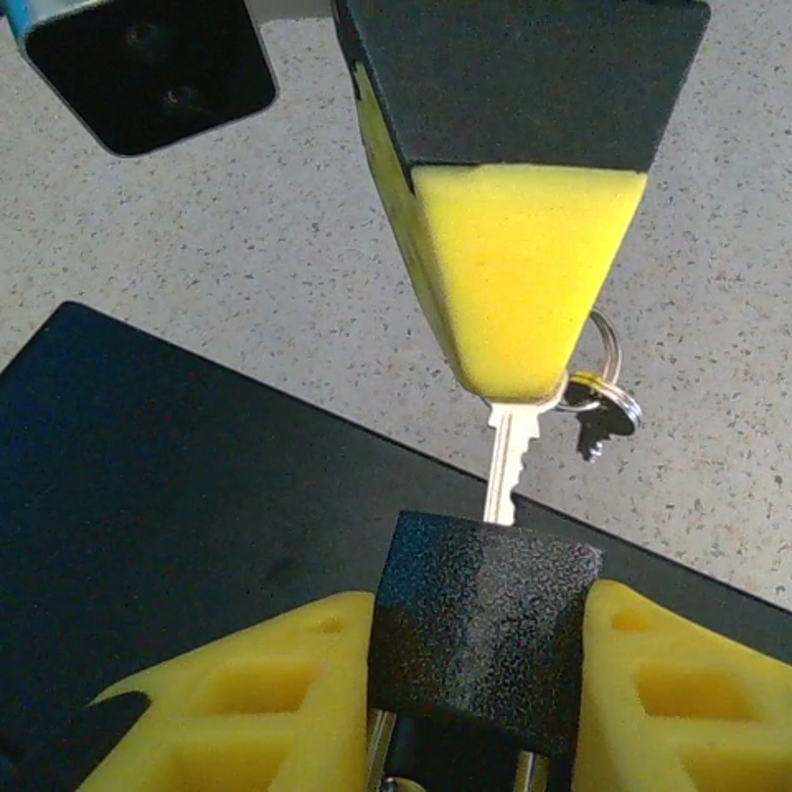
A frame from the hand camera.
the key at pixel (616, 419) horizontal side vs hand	right
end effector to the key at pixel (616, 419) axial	3.5 cm
